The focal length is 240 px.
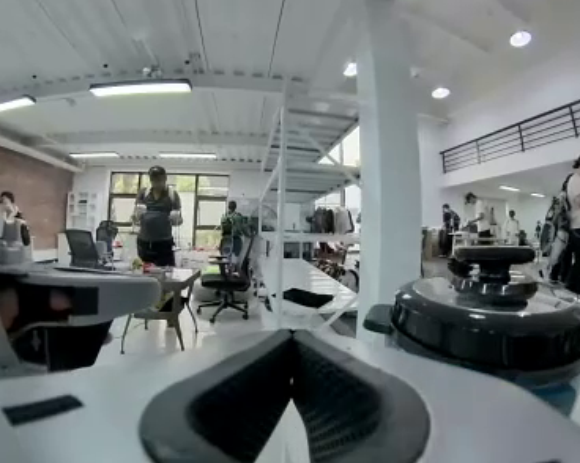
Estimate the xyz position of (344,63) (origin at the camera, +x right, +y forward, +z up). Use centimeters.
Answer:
(50.3, 187.9, 155.2)

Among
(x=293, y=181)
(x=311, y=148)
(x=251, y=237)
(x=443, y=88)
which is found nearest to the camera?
(x=293, y=181)

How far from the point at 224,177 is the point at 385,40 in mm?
4545

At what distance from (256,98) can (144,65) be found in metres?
1.521

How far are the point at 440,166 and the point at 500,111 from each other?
239.3 centimetres

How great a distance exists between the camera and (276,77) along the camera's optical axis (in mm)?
2523

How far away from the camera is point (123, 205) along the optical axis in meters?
4.737

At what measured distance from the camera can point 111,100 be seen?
273.8 centimetres

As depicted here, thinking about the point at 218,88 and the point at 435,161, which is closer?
the point at 218,88

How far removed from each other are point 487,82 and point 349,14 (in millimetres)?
6226

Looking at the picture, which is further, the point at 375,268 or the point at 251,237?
the point at 251,237

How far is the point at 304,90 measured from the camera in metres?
2.574

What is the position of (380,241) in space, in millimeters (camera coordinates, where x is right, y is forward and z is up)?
(425, 1076, -51)

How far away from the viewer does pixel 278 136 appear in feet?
6.130

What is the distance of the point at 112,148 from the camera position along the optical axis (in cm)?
419.2

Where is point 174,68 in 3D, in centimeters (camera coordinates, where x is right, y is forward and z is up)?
(-134.3, 222.9, 185.3)

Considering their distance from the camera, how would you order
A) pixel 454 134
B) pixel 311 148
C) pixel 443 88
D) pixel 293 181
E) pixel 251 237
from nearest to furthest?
1. pixel 293 181
2. pixel 311 148
3. pixel 251 237
4. pixel 443 88
5. pixel 454 134

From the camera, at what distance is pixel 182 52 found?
78.07 inches

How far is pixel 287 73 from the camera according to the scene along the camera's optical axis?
7.986 ft

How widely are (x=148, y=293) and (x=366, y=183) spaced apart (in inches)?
47.40

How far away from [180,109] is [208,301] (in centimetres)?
289.6

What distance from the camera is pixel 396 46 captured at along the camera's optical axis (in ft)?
3.573

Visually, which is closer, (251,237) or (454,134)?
(251,237)
